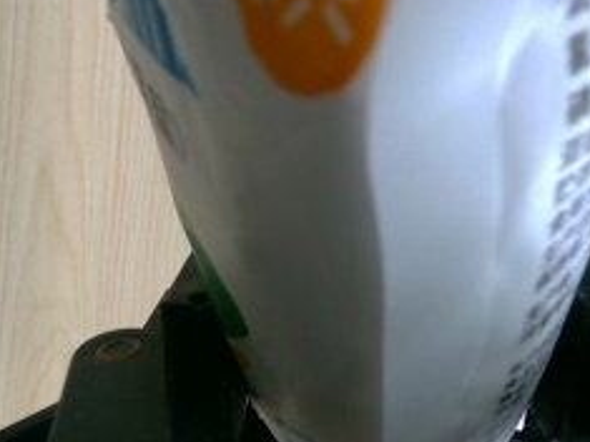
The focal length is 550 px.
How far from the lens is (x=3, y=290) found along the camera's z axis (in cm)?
20.7

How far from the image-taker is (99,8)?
22.7 centimetres

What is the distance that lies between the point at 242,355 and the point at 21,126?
0.160 metres

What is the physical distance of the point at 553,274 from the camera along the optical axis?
0.060 metres

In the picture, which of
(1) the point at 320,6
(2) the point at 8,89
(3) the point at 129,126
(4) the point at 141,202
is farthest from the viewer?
(4) the point at 141,202

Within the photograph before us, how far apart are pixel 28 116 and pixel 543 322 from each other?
0.192 metres

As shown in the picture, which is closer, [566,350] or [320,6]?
[320,6]

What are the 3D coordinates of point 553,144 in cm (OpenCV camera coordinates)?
(2.4, -0.7, 4.8)

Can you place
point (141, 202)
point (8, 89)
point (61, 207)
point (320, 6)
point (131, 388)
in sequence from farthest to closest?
1. point (141, 202)
2. point (61, 207)
3. point (8, 89)
4. point (131, 388)
5. point (320, 6)

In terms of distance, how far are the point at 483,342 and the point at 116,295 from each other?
9.88 inches

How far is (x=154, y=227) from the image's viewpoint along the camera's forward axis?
31.0 centimetres

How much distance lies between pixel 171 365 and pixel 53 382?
0.662 ft

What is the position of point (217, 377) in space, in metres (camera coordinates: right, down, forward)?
(-0.011, 0.023, 0.081)

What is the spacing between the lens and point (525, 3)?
0.133 ft

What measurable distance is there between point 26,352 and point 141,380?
186 mm

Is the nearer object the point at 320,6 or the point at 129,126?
the point at 320,6

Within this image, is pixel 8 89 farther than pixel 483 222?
Yes

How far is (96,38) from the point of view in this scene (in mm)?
230

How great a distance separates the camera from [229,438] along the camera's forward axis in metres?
0.083

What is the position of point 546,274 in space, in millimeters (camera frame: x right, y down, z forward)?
(28, 6, 59)

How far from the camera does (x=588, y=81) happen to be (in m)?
0.046

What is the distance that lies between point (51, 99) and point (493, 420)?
0.196 metres

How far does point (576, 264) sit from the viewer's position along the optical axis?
0.062 meters
